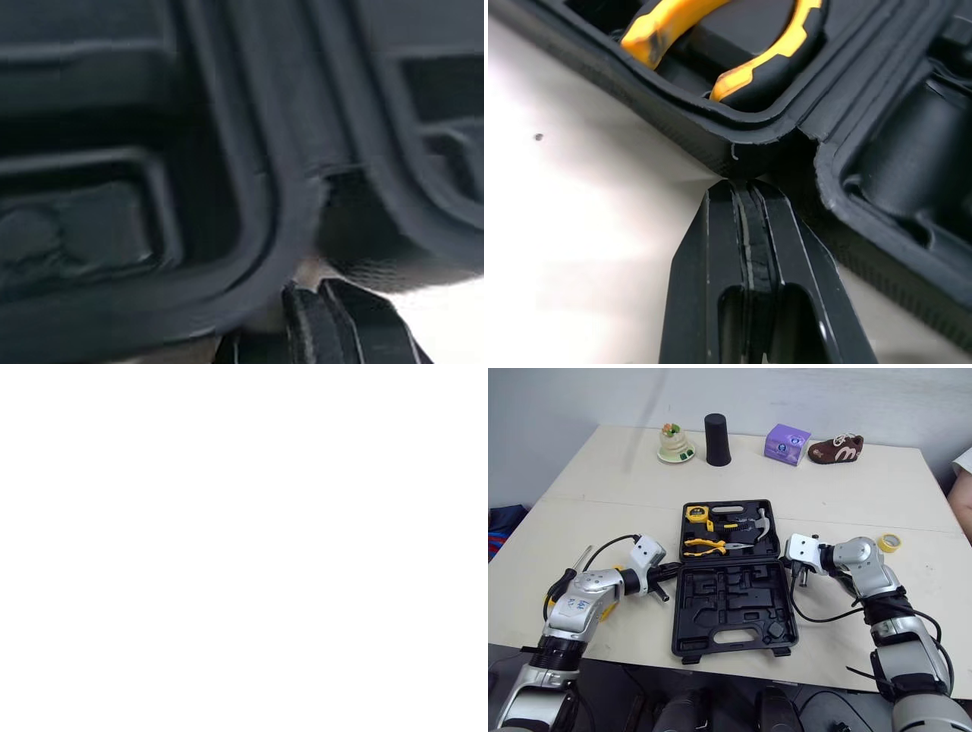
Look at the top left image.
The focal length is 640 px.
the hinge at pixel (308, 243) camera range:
7.4 cm
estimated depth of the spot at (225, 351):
7.2 cm
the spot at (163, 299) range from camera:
6.8 cm
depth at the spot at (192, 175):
7.9 cm
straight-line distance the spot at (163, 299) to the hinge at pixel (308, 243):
1.8 cm
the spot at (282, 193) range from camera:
7.5 cm
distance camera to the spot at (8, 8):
7.7 cm
